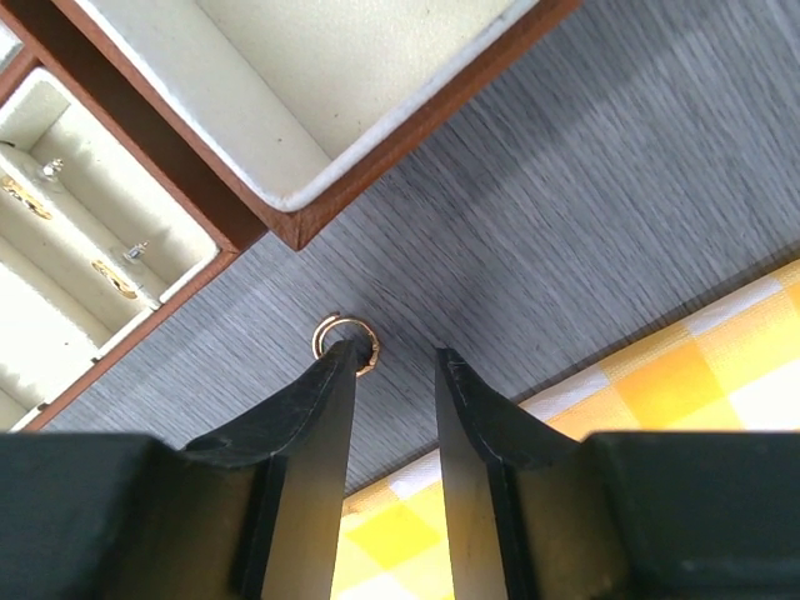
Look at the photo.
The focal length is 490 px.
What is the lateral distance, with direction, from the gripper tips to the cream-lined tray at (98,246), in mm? left: 73
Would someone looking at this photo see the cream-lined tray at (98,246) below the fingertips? no
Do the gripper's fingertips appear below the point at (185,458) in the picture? no
